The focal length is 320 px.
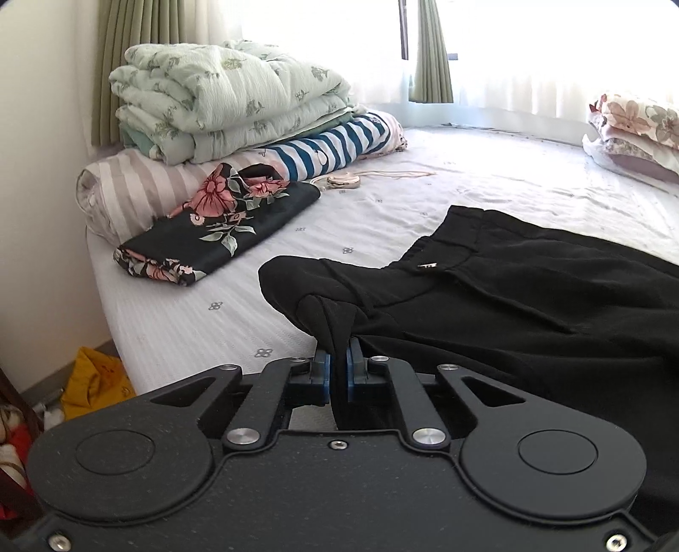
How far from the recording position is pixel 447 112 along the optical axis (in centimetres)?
161.1

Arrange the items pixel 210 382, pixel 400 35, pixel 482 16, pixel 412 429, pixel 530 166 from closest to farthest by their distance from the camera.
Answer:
1. pixel 412 429
2. pixel 210 382
3. pixel 530 166
4. pixel 482 16
5. pixel 400 35

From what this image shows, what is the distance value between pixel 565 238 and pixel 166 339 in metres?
0.44

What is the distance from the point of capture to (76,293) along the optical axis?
2.371 feet

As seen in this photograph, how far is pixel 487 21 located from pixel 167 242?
1.80 metres

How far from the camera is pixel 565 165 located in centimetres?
78.4

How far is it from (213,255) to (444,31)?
178.9 cm

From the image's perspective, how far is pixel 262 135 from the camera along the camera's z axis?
57.1cm

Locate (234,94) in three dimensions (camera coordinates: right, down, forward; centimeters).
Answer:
(-16.5, -27.0, 42.7)

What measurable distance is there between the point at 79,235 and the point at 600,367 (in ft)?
3.59

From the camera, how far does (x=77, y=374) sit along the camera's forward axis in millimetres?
703

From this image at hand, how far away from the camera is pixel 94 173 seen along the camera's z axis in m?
0.47

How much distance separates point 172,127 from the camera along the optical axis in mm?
444

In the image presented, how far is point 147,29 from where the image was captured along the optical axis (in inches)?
20.69

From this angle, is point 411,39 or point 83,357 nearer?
point 83,357

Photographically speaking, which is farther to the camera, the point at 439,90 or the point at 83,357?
the point at 439,90

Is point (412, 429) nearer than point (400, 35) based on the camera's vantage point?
Yes

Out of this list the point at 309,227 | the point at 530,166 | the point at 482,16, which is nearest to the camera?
the point at 309,227

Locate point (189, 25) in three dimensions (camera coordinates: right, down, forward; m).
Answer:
(-0.426, -0.683, 0.625)

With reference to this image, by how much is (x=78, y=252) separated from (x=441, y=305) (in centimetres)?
97.6

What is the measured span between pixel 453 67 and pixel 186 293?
179.1cm

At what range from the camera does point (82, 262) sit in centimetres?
71.8

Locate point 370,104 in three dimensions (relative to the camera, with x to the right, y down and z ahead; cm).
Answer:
(14.4, -77.8, 137.3)
